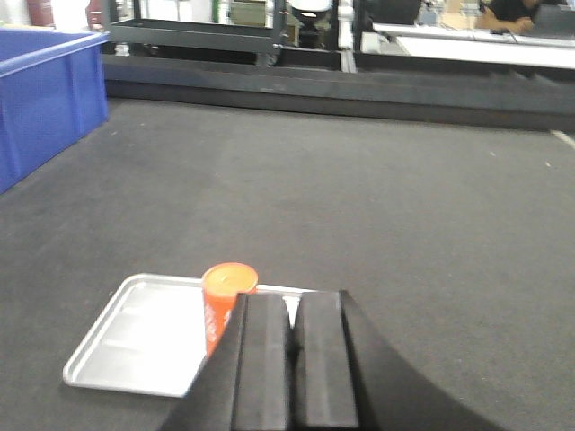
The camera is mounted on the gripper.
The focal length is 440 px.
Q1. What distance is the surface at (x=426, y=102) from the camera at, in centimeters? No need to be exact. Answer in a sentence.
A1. The depth of the surface at (x=426, y=102) is 101 cm.

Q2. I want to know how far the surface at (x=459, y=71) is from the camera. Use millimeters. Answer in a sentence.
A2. The distance between the lens and the surface at (x=459, y=71) is 1834 mm.

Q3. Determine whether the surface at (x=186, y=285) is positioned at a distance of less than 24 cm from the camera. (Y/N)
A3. N.

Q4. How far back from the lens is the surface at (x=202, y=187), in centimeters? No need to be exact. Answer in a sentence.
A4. The surface at (x=202, y=187) sits 68 cm from the camera.

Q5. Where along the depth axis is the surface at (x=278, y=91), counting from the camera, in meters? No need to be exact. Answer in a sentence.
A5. The estimated depth of the surface at (x=278, y=91) from the camera is 1.03 m.

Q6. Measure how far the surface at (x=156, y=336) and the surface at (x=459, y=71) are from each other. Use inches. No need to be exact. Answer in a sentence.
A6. A string stretched from the surface at (x=156, y=336) to the surface at (x=459, y=71) would measure 70 in.

